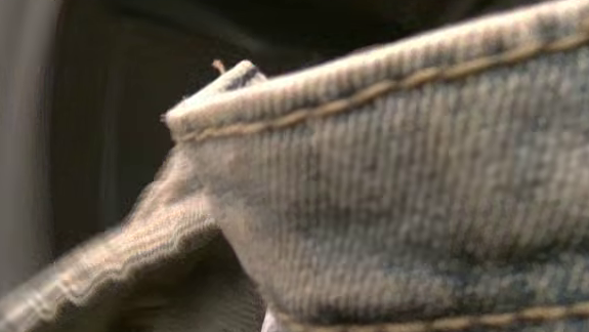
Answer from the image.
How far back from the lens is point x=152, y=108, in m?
0.386 m

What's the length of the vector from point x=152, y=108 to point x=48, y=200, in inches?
3.2 in

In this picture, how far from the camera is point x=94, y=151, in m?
0.361 m

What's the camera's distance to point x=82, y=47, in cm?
34.0 cm

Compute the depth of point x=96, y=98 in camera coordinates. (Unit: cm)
35.7 cm

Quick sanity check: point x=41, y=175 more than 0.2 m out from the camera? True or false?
true

